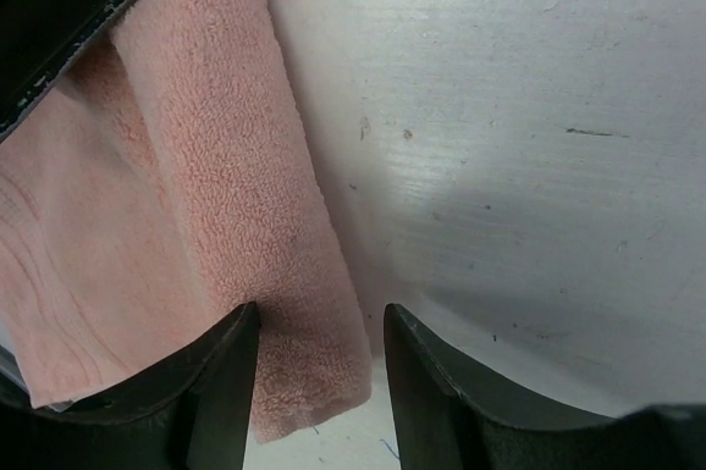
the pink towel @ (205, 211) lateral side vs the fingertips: left
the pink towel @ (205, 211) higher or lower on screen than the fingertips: higher
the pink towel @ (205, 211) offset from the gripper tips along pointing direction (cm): 2.2
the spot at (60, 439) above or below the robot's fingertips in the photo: below
